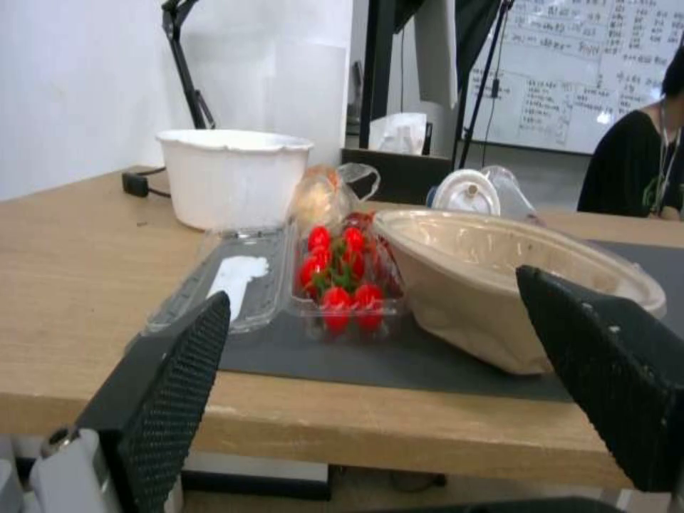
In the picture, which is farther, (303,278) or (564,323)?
(303,278)

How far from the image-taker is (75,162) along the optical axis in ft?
2.60

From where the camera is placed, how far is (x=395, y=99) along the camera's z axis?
2.59m

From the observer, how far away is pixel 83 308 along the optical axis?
27.7 centimetres

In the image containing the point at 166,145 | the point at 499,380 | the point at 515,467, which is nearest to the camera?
the point at 515,467

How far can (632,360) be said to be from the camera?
0.234 ft

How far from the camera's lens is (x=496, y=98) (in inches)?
94.32

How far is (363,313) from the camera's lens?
0.831 feet

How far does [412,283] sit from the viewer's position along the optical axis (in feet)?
0.88

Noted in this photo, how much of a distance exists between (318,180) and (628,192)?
5.964ft

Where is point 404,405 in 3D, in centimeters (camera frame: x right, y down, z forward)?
(3.8, 6.7, 21.7)

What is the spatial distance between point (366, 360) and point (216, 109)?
2.205 feet

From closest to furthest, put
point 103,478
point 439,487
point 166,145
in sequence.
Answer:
1. point 103,478
2. point 166,145
3. point 439,487

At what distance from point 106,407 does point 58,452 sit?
1.1 centimetres

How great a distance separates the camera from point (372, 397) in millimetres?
220

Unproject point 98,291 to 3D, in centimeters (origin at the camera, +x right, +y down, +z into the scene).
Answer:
(-21.7, 1.9, 30.2)

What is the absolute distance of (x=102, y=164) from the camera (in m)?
0.79

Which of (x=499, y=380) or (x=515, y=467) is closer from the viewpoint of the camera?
(x=515, y=467)

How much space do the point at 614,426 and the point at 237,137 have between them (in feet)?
2.00

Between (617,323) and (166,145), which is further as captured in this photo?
(166,145)

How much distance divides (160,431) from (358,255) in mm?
267

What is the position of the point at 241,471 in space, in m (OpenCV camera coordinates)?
(-0.301, 0.460, 1.015)

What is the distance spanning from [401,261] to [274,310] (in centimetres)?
9.9
